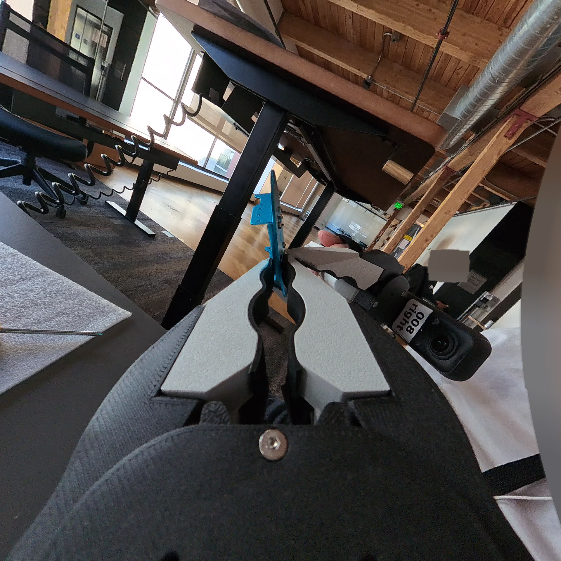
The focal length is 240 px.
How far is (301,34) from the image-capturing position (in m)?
4.124

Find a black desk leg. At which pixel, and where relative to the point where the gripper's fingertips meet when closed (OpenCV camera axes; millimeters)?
(242, 182), offset (-102, -254, 489)

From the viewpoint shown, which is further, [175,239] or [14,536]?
[175,239]

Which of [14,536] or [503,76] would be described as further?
[503,76]

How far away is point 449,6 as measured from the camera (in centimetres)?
258.5

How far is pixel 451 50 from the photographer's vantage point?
105.87 inches

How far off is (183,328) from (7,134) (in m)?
2.098

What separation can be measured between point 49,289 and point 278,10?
597.6cm

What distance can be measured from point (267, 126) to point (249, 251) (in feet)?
8.668

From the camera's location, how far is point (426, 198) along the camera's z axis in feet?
15.698

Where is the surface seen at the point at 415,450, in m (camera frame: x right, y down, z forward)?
(0.030, 0.038, 0.052)

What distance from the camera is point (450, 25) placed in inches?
102.54

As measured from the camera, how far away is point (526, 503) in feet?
0.592

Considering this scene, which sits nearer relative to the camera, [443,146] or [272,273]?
[272,273]

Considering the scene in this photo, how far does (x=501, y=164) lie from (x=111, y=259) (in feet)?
20.470

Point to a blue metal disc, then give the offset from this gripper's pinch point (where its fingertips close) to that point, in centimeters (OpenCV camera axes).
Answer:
(274, 218), offset (-0.2, -1.7, -3.2)

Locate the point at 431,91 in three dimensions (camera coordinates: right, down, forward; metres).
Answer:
(2.390, -2.980, 3.713)

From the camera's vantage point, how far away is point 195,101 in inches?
156.38

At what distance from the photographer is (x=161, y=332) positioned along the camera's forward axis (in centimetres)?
30.9

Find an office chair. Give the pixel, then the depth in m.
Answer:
(30, 145), 1.390 m
